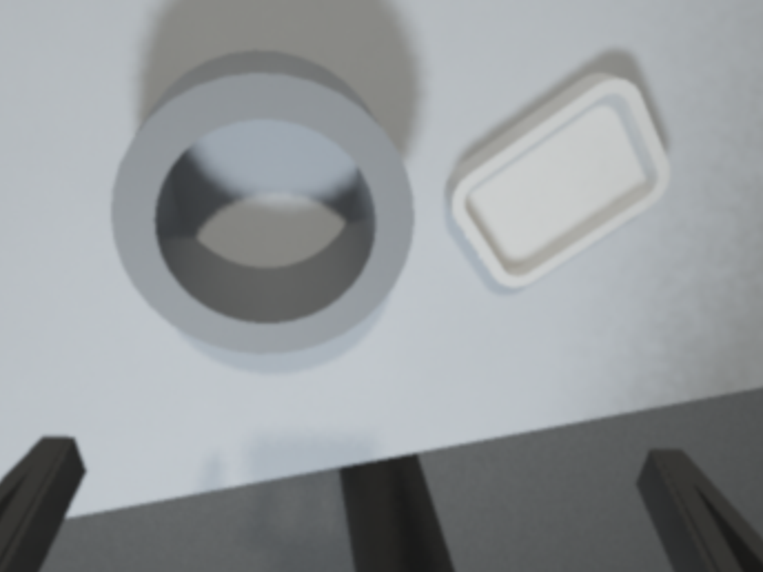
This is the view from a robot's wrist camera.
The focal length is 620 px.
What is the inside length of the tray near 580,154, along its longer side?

approximately 0.08 m

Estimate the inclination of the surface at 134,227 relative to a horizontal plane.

approximately 0°

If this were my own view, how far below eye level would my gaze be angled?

approximately 60°

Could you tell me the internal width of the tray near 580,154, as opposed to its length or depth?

approximately 0.05 m

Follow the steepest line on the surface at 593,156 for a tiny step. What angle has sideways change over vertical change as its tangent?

approximately 90°

